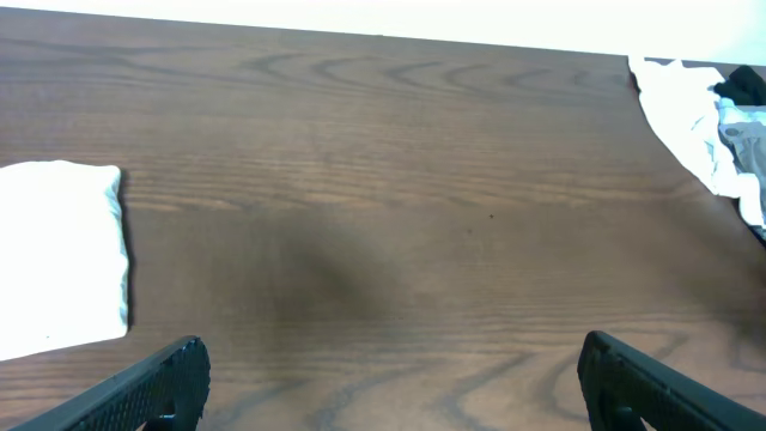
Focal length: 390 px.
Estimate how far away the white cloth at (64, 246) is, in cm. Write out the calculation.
True size: about 16.9 cm
Endpoints: (64, 162), (64, 346)
Size in the image = 346 - 162 = 184 px
Distance from the camera = focal length * true size / size in the image = 390 * 16.9 / 184 = 35.8 cm
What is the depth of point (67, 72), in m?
0.490
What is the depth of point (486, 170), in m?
0.515
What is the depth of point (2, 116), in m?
0.437
